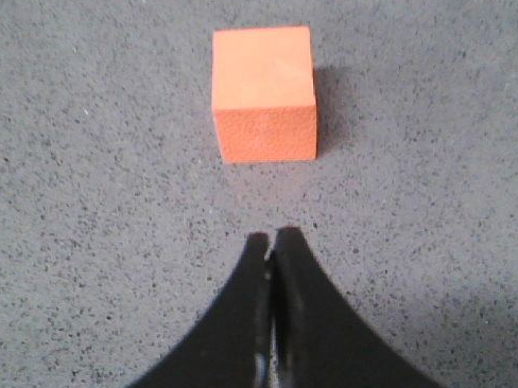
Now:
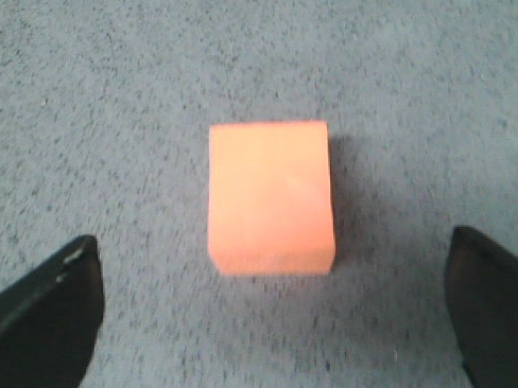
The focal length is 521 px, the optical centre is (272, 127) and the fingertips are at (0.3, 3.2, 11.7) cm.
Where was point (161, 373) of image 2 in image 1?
[172, 233]
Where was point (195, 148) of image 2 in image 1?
[202, 78]
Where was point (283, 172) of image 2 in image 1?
[274, 58]
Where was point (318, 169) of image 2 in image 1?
[303, 55]
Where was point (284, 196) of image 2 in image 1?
[274, 73]
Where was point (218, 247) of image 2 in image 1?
[219, 107]
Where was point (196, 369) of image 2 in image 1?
[202, 230]
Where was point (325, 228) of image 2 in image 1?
[308, 94]
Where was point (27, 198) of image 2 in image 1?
[58, 115]
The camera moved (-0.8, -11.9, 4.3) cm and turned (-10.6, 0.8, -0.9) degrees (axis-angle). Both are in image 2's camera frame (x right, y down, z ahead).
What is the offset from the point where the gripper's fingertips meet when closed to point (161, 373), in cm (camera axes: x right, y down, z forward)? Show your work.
Same point in image 1: (172, 233)
Lens distortion: small
With the camera's turn undone = (172, 233) rotated by (10.6, -0.8, 0.9) degrees = (166, 134)
Parallax in y = 134 - 373 = -239 px
Pixels from centre = 134 - 127 = 7 px
Depth = (focal length * move down - pixels from centre * move ahead) / parallax = (521 * (-11.9) - 7 * 4.3) / (-239) = (-6199.9 - 30.1) / (-239) = -6230 / (-239) = 26.1 cm
Right of the camera = (x - centre x) * depth / focal length = (161 - 272) * 26.1 / 521 = -5.6 cm
Down from the camera = (y - centre y) * depth / focal length = (373 - 127) * 26.1 / 521 = 12.3 cm
From the fingertips = (right, down, depth) - fingertips = (-5.6, 12.3, 26.1) - (0.3, 3.2, 11.7) = (-5.9, 9.1, 14.4) cm
Between the fingers? no
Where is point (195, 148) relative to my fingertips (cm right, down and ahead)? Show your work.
Same point in image 1: (202, 78)
Lens distortion: small
With the camera's turn undone = (202, 78) rotated by (10.6, -0.8, 0.9) degrees = (193, -24)
Parallax in y = -24 - 148 = -172 px
Pixels from centre = -24 - 127 = -151 px
Depth = (focal length * move down - pixels from centre * move ahead) / parallax = (521 * (-11.9) - (-151) * 4.3) / (-172) = (-6199.9 - (-649.3)) / (-172) = -5550.6 / (-172) = 32.3 cm
Right of the camera = (x - centre x) * depth / focal length = (195 - 272) * 32.3 / 521 = -4.8 cm
Down from the camera = (y - centre y) * depth / focal length = (148 - 127) * 32.3 / 521 = 1.3 cm
From the fingertips = (right, down, depth) - fingertips = (-4.8, 1.3, 32.3) - (0.3, 3.2, 11.7) = (-5.1, -1.9, 20.6) cm
Between the fingers? no
